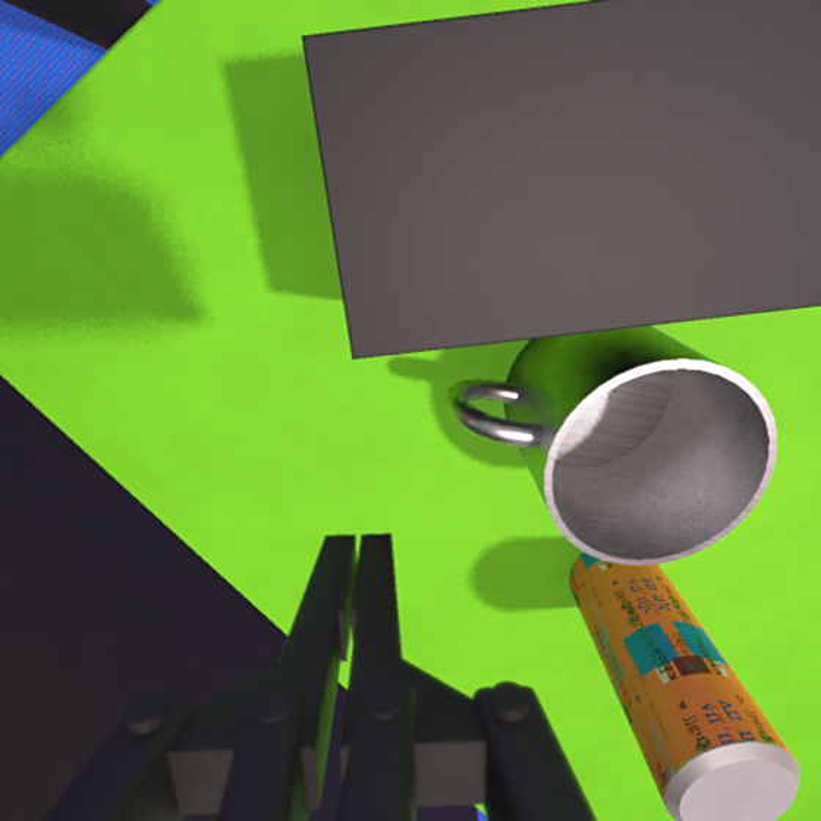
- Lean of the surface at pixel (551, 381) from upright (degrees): 0 degrees
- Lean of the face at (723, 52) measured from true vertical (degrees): 90 degrees
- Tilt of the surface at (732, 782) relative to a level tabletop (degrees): 0 degrees
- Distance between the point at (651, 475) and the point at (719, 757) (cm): 12cm
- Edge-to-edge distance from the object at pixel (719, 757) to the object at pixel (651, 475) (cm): 5cm
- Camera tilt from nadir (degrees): 23 degrees
